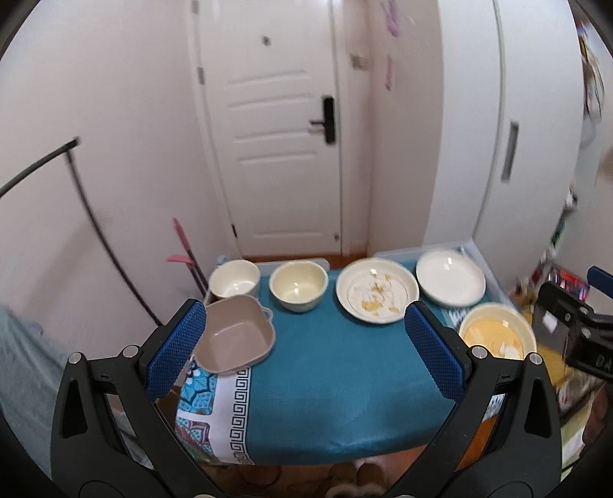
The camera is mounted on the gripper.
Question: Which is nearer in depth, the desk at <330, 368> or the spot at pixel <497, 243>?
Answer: the desk at <330, 368>

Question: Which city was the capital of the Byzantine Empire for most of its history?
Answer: Constantinople

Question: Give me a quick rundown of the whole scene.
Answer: A table with a blue cover holds several light-coloured bowls and plates, grouped mostly toward the far side. Behind it are pale walls, a white panelled door and tall white cabinets. Black gripper fingers with blue pads reach in from the bottom of the frame, and there's some clutter off to the right.

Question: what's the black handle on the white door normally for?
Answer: It's used to open and close the door.

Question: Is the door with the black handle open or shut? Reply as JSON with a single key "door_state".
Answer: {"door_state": "shut"}

